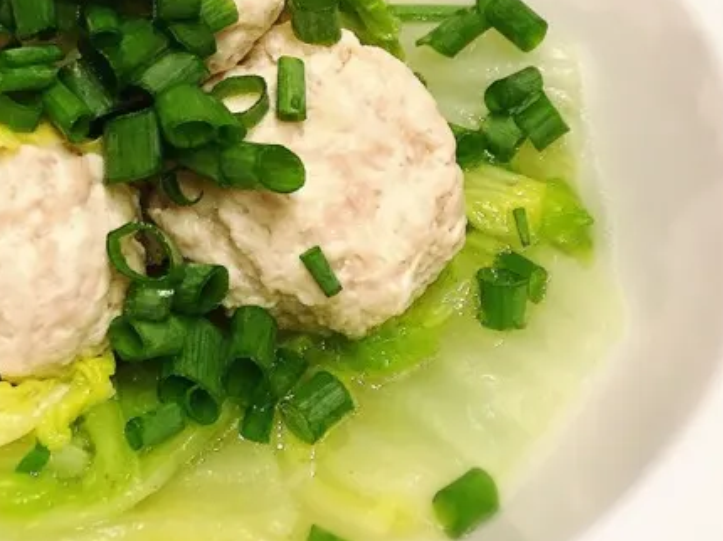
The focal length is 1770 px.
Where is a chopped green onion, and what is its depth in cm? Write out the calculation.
Position in the image: (249, 351)
Edge pixels: (242, 400), (256, 306)
Size in the image = √((256 - 242)² + (400 - 306)²) = 95 px
True size ≈ 1.5 cm
Depth = focal length · true size / size in the image = 1770 · 1.5 / 95 = 27.9 cm
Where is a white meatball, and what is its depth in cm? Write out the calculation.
Position in the image: (342, 197)
Edge pixels: (274, 311), (406, 66)
Size in the image = √((406 - 274)² + (311 - 66)²) = 278 px
True size ≈ 4.5 cm
Depth = focal length · true size / size in the image = 1770 · 4.5 / 278 = 28.7 cm
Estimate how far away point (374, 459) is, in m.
0.293
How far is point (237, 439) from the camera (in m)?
0.298
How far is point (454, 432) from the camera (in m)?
0.295
